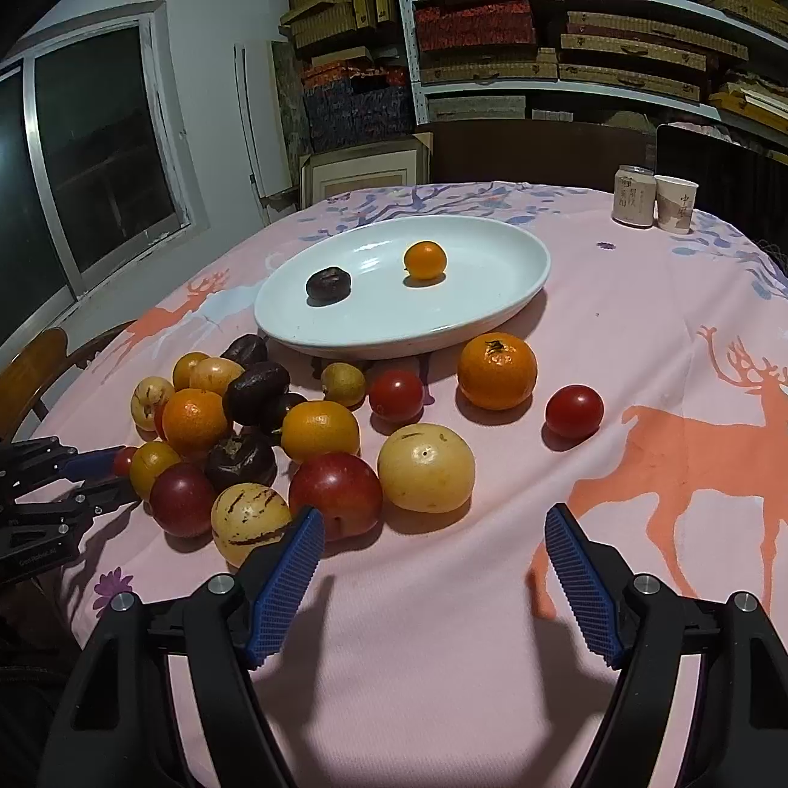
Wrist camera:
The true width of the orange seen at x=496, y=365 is 43 millimetres.
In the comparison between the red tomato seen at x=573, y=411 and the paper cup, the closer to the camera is the red tomato.
